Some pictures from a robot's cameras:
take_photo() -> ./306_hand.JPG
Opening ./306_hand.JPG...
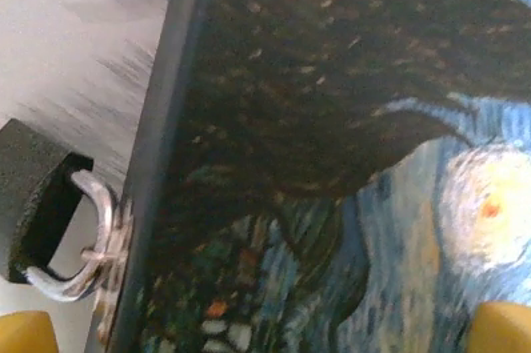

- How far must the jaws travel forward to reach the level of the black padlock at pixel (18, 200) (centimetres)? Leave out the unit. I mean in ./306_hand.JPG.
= 2.6
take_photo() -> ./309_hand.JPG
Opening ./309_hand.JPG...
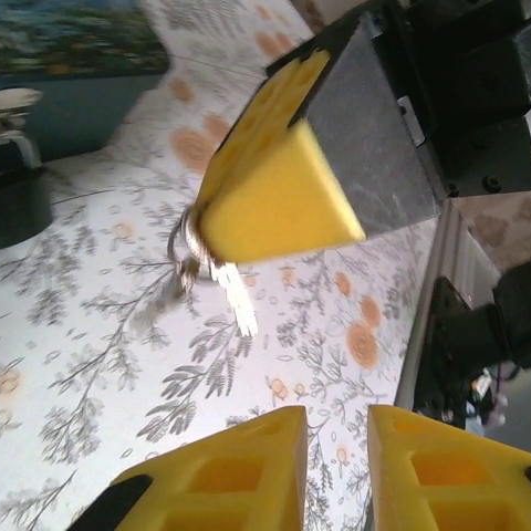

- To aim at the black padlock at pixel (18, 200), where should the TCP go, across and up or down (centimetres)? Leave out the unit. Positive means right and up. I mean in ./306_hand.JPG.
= [-5.4, 1.1]
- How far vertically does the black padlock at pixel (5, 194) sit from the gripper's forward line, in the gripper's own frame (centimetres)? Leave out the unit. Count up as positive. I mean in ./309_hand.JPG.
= 2.2
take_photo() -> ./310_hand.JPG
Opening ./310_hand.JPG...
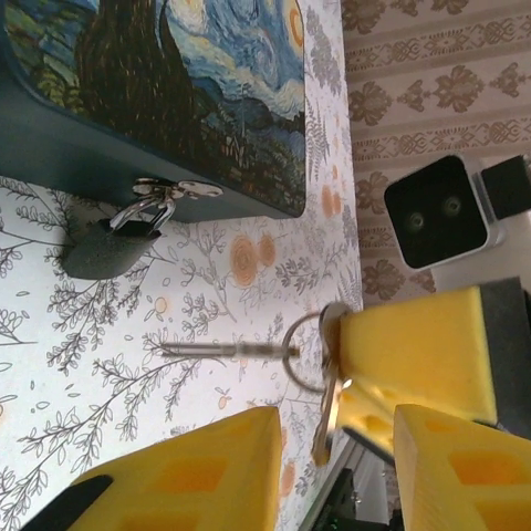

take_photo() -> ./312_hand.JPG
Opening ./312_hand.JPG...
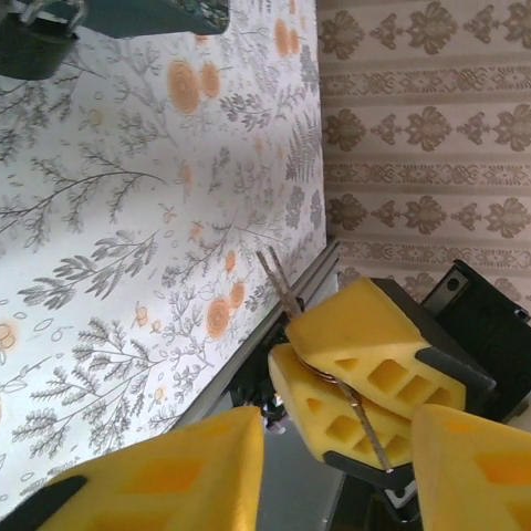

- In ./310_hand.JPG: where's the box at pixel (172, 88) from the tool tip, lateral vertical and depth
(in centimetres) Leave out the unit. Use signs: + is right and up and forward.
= [-5.3, 6.3, 7.9]
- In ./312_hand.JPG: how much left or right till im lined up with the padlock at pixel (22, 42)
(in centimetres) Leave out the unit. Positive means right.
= -13.6
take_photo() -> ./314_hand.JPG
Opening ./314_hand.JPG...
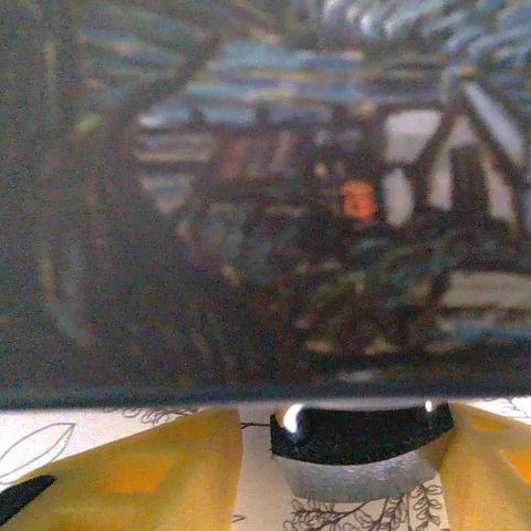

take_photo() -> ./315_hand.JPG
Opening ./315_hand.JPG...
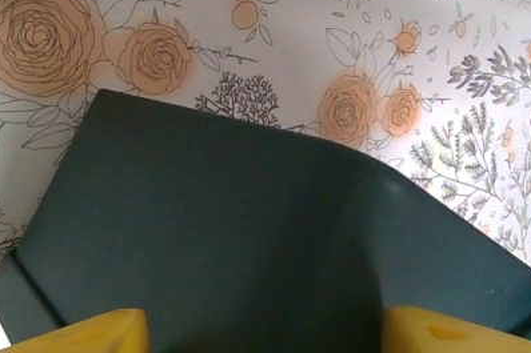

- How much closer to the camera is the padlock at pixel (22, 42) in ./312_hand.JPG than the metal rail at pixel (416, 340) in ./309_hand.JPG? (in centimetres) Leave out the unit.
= 24.7
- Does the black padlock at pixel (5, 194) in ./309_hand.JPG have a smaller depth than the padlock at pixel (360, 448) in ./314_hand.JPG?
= nope
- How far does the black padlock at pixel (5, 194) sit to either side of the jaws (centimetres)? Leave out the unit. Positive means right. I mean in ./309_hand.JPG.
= -13.7
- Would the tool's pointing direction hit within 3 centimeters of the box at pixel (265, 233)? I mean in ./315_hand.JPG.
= yep
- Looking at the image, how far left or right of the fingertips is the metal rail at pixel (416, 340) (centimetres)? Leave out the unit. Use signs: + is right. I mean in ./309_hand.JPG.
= 8.4
